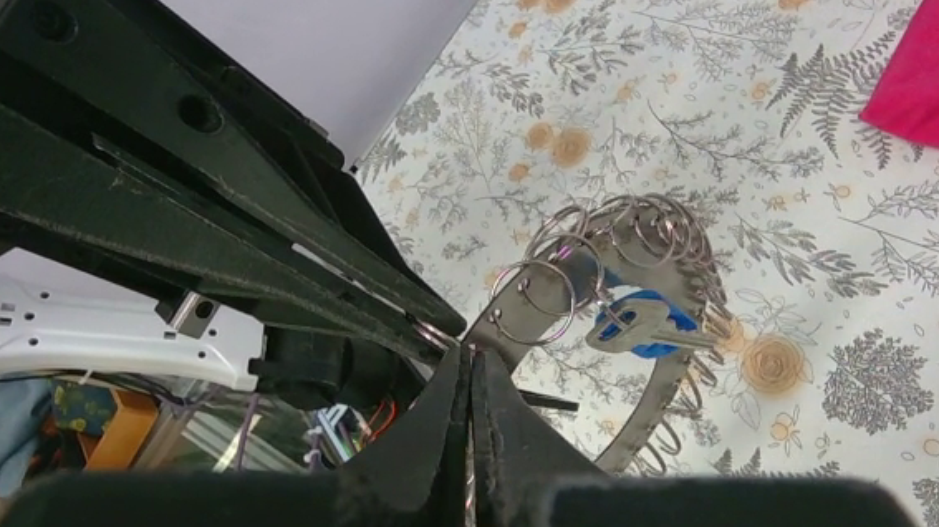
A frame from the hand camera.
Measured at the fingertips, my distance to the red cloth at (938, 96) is 400 mm.
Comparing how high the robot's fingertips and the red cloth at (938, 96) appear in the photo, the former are lower.
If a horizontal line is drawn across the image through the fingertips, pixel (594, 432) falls below it.
